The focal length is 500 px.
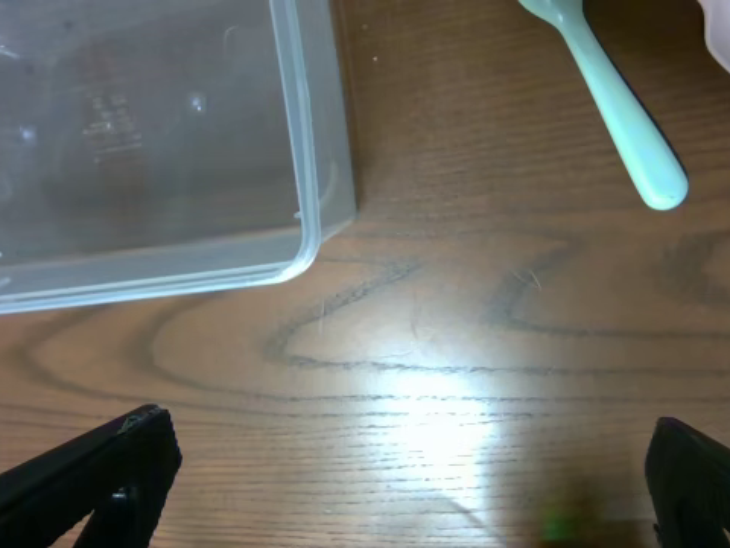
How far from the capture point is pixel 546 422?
0.899 ft

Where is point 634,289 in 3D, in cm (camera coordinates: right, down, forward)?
(14.1, 0.8, 24.7)

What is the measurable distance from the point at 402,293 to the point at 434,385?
5.8 centimetres

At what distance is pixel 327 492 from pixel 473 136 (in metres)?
0.238

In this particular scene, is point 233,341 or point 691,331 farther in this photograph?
point 233,341

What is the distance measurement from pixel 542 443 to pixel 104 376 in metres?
0.288

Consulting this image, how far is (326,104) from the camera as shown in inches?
10.68

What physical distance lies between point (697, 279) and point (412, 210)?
0.496 feet

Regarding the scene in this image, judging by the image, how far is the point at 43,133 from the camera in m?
0.319

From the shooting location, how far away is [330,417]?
30.9 centimetres

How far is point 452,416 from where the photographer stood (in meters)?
0.288

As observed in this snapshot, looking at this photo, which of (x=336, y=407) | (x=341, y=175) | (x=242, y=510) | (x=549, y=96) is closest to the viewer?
(x=549, y=96)

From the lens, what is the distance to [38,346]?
356 millimetres

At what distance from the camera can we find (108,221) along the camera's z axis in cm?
32.0

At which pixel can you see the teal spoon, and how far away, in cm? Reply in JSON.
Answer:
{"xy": [615, 99], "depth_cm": 22.9}

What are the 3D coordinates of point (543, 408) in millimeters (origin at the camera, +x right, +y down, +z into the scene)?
(102, 76, 273)

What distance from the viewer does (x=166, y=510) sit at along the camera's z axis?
35.9cm

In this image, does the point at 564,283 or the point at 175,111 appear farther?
the point at 175,111
